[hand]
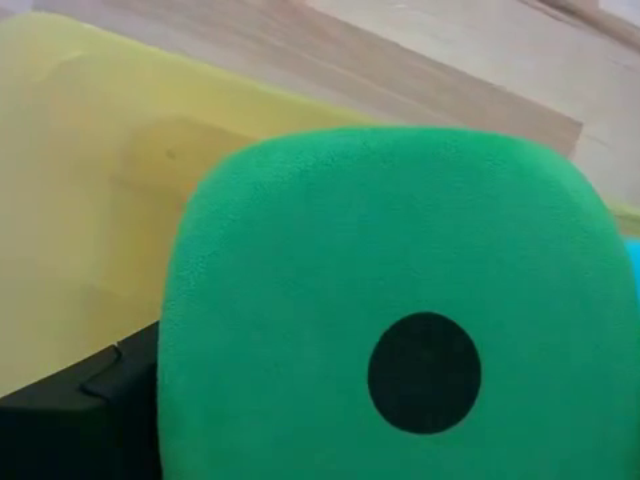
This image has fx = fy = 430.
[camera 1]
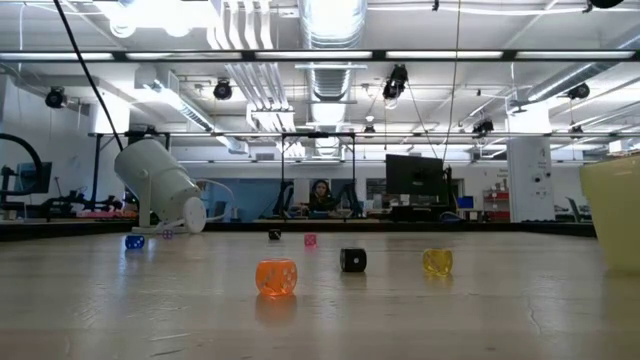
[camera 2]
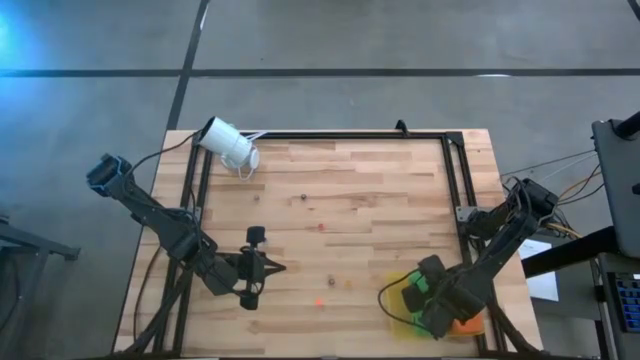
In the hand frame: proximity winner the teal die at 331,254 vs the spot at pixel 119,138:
The teal die at 331,254.
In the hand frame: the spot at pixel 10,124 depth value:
179 mm.
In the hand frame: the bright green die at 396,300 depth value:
62 mm.
